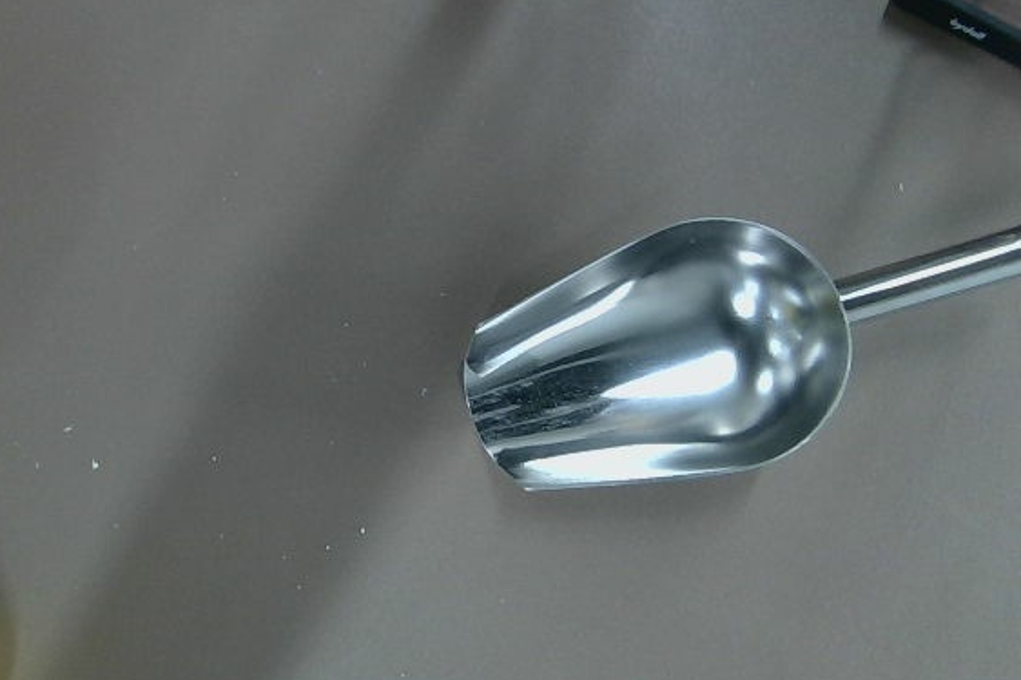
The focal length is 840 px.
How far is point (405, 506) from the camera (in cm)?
35.3
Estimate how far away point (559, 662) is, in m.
0.346
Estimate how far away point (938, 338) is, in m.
0.357
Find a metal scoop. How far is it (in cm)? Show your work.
Position in the image: (691, 354)
Opposite edges: (734, 220), (757, 464)
Apparent size = √((757 - 734)² + (464 - 220)²) = 245 px
True size ≈ 9.3 cm
Depth = focal length · true size / apparent size = 840 · 9.3 / 245 = 31.9 cm
